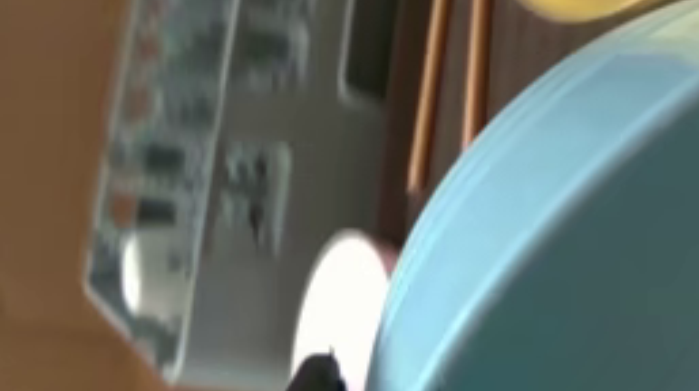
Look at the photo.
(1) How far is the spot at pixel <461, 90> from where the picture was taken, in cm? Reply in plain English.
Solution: It's roughly 42.9 cm from the lens.
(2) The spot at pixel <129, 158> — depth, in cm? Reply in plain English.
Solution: The spot at pixel <129, 158> sits about 92.2 cm away.
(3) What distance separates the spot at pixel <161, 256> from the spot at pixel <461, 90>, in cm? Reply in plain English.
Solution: It comes to 27.2 cm.
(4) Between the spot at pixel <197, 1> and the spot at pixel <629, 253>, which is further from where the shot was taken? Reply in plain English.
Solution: It's the spot at pixel <197, 1>.
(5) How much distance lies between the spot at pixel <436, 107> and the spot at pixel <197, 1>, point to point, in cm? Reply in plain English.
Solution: Around 53.9 cm.
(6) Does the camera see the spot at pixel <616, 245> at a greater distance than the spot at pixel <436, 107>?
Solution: no
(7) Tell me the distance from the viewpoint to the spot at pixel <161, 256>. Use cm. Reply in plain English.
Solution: It's 60.9 cm away.
